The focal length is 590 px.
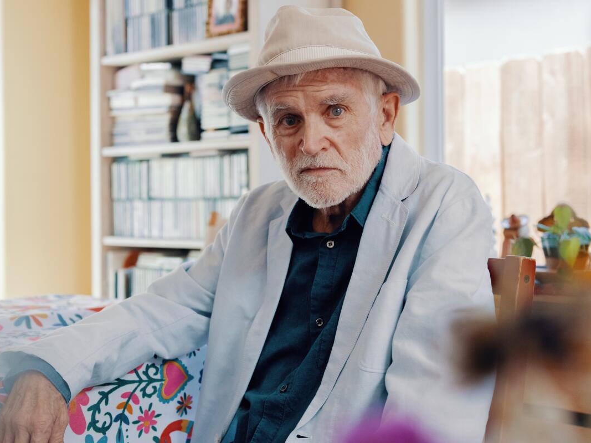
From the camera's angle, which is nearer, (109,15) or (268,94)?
(268,94)

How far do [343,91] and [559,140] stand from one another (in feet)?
3.55

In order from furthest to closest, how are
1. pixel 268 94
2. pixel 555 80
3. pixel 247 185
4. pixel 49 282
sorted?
1. pixel 49 282
2. pixel 247 185
3. pixel 555 80
4. pixel 268 94

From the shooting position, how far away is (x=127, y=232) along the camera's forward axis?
2.72 m

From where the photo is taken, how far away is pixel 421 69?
212cm

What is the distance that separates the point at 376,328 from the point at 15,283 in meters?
2.35

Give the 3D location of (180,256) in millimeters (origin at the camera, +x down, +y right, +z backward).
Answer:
(157, -515, -2647)

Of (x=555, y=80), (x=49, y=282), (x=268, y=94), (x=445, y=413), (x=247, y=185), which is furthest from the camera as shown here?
(x=49, y=282)

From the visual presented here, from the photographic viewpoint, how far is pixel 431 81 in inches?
83.8

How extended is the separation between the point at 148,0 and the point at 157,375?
1975 mm

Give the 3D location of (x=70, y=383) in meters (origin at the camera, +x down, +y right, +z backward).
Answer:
(0.26, -0.36, -0.94)

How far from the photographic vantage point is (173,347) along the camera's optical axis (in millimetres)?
1158

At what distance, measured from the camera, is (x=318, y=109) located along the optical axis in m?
1.10

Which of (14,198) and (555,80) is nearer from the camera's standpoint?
(555,80)

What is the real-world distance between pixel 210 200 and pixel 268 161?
38 centimetres

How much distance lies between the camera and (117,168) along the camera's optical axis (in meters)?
2.73

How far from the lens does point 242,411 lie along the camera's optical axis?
1.13m

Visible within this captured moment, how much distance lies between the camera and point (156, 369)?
1.11 metres

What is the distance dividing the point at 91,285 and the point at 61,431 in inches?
89.6

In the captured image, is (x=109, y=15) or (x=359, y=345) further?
(x=109, y=15)

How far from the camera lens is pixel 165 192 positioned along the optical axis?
2.64 metres

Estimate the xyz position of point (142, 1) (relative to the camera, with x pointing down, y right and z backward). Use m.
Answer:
(-0.97, -0.68, -2.61)

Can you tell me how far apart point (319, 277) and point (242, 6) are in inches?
60.7
